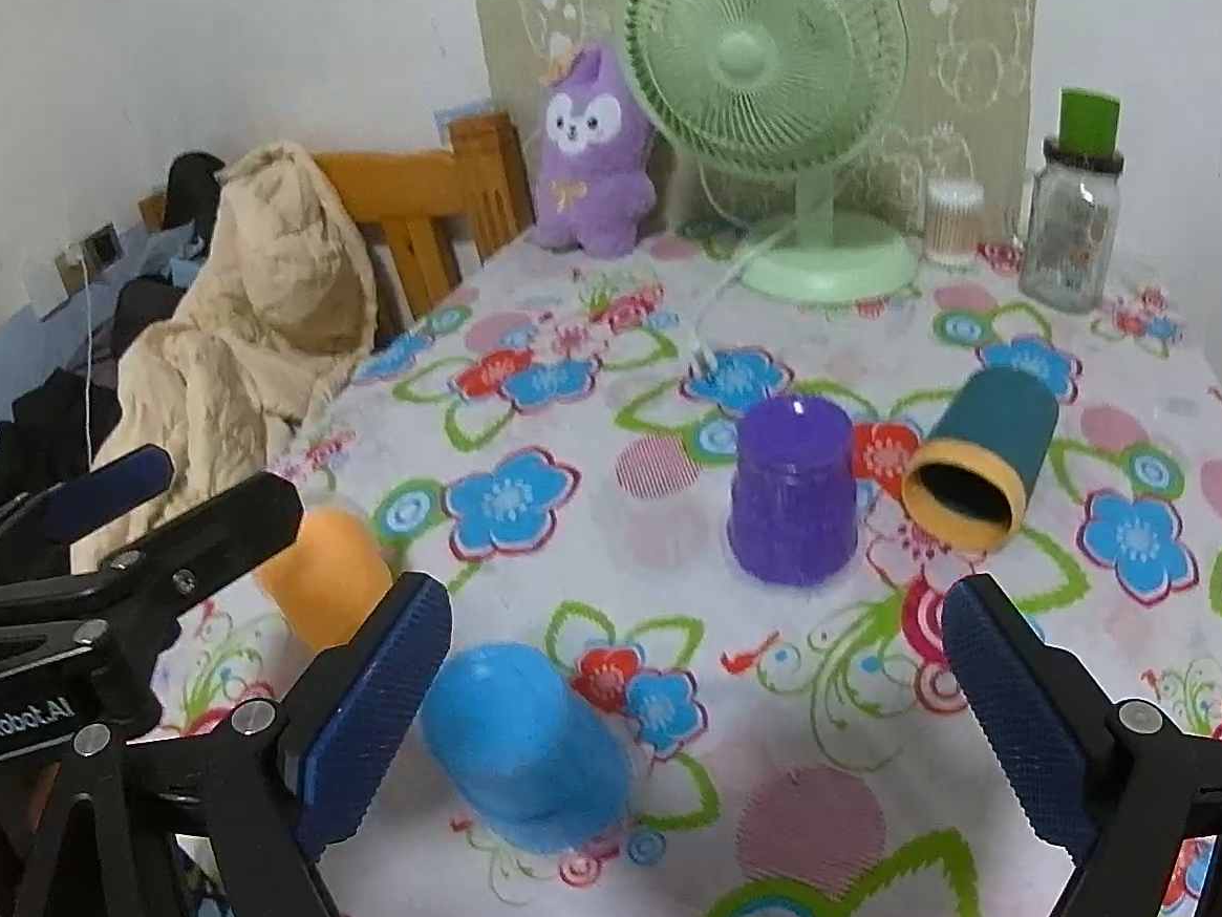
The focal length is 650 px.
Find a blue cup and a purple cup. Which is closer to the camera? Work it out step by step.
Blue cup: at (528, 751), depth ≈ 17.5 cm
Purple cup: at (795, 487), depth ≈ 27.3 cm
Depths: 17.5 < 27.3
Closer: blue cup
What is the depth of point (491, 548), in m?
0.350
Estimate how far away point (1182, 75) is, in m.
0.439
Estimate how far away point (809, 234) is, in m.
0.567
